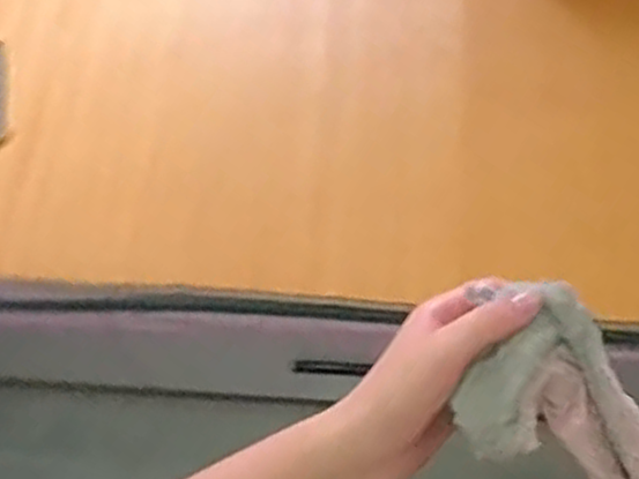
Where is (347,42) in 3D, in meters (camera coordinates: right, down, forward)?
(0.038, -0.275, 1.195)

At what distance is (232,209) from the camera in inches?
44.11

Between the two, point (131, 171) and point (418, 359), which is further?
point (131, 171)

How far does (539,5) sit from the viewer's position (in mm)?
1200

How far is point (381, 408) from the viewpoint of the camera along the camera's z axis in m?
0.400

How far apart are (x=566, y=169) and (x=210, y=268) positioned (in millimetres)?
470

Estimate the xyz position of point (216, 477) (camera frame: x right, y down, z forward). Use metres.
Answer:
(-0.047, 0.109, 0.398)

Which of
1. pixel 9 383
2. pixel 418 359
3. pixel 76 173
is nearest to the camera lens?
pixel 418 359

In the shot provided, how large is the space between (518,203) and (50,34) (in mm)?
675

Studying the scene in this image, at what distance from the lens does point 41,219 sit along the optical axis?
3.609ft

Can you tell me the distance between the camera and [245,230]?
111.7 cm

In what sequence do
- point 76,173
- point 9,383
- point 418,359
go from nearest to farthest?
1. point 418,359
2. point 76,173
3. point 9,383

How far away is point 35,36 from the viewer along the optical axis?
119.3cm

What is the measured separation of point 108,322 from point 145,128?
0.258 metres

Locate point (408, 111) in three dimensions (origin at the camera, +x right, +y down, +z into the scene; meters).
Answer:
(0.119, -0.172, 1.154)

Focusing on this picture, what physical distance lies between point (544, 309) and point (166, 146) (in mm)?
799

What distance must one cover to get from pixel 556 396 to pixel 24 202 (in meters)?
0.863

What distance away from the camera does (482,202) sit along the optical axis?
1.095 metres

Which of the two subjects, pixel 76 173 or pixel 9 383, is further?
pixel 9 383

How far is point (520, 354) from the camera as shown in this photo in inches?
15.82

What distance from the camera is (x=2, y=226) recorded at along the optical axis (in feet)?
3.597

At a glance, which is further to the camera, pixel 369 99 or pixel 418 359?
pixel 369 99

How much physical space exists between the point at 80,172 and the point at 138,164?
75 millimetres
